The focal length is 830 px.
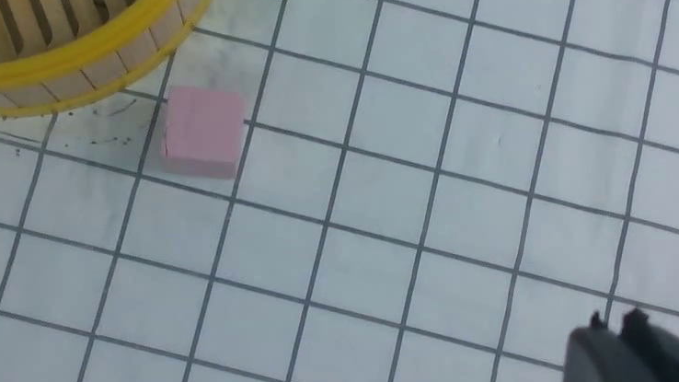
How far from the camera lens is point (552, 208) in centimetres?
42.8

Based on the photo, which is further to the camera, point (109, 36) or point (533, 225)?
point (533, 225)

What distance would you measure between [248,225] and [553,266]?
15.3 cm

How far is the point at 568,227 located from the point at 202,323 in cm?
18.8

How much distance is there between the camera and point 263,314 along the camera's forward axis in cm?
41.0

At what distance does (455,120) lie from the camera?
0.431 m

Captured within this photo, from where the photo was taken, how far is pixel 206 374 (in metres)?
0.404

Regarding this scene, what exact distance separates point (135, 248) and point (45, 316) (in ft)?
0.178

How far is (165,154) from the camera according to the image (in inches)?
14.96

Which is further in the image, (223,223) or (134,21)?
(223,223)

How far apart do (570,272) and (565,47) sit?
0.381 ft

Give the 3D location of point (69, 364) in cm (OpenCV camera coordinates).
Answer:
(-13.1, 8.5, 40.0)

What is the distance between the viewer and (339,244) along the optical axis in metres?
0.417

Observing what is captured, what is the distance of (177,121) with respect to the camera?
38.3 cm

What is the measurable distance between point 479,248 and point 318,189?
0.281 ft

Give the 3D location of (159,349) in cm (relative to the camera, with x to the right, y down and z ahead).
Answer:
(-8.8, 7.8, 40.4)

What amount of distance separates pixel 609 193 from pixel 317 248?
14.9 cm

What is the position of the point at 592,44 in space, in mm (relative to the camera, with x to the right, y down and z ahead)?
(130, -76, 441)

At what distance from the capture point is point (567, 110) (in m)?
0.435

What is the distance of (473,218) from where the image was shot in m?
0.424

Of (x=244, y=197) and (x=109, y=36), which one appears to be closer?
(x=109, y=36)
